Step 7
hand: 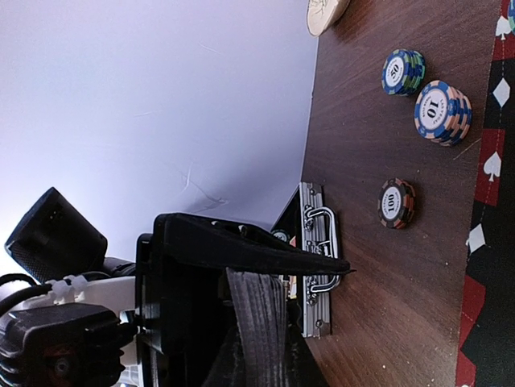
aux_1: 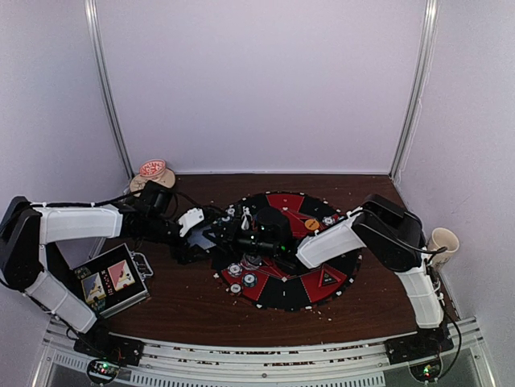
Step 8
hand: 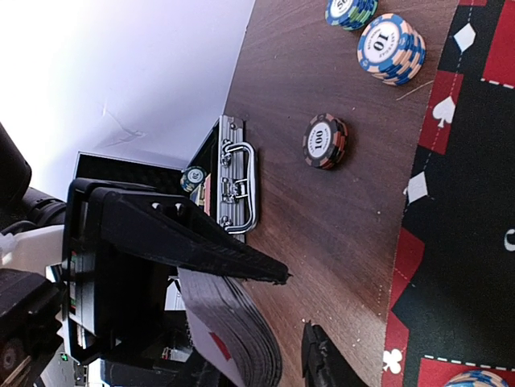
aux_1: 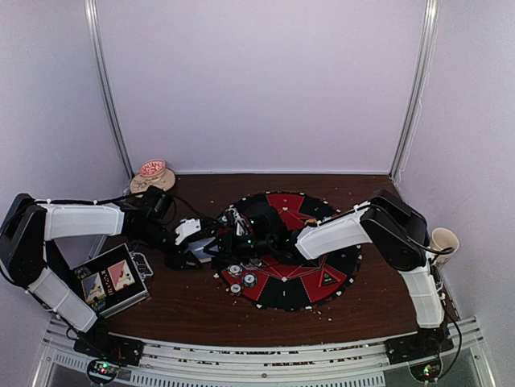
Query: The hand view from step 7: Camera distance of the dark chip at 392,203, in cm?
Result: 19.9
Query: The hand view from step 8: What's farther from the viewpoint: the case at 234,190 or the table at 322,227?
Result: case
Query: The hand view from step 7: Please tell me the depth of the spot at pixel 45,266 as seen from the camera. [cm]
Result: 12.9
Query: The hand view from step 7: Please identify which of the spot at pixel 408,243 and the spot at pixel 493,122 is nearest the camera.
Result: spot at pixel 493,122
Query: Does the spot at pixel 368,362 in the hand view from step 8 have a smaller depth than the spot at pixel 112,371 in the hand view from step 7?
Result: no
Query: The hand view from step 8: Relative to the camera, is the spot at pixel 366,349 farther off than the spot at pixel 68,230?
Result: yes
